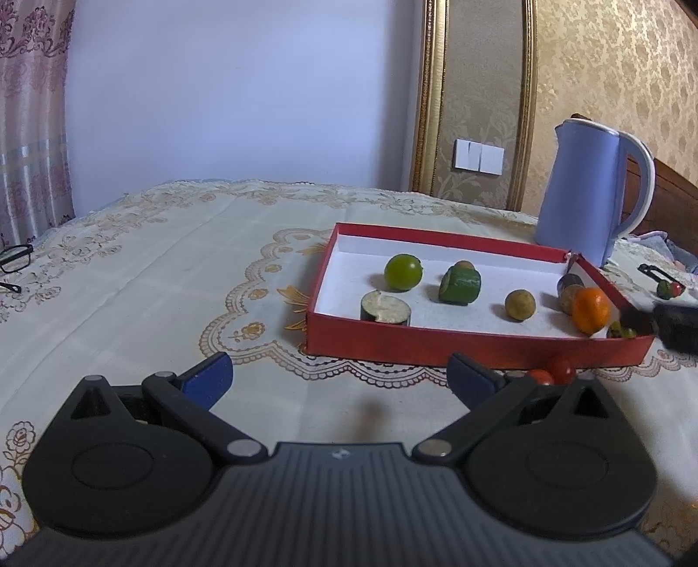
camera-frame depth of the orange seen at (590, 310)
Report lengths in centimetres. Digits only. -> 23.1
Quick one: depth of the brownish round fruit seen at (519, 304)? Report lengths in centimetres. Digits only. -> 25.5
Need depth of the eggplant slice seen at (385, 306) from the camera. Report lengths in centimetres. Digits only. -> 21.7
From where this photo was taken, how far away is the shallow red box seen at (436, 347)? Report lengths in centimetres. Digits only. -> 20.0
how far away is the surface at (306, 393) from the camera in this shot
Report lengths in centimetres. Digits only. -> 18.4
